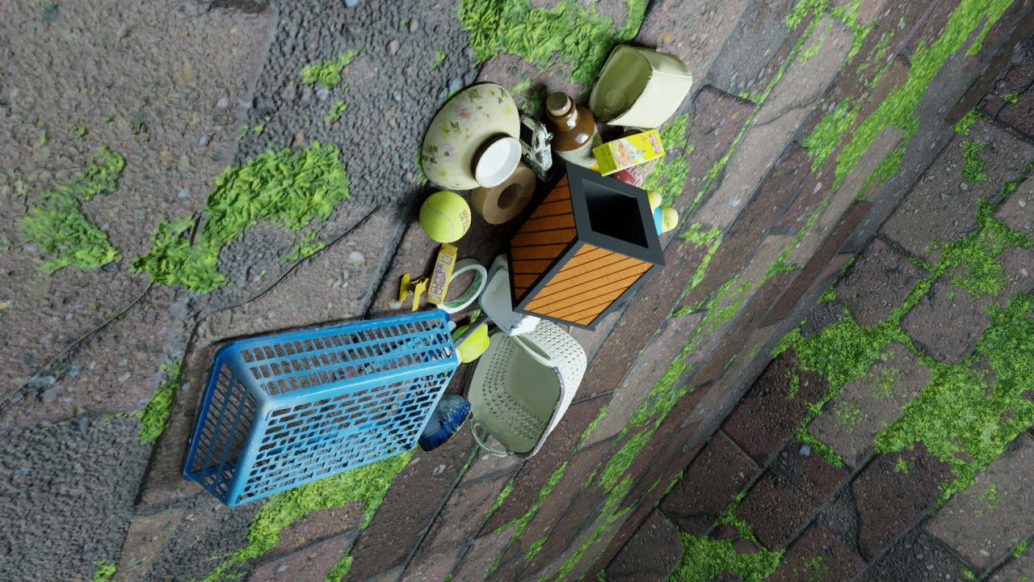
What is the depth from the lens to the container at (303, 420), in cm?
103.4
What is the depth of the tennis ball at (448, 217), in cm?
94.6
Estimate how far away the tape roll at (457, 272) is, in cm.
111.6
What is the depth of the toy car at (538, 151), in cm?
99.2
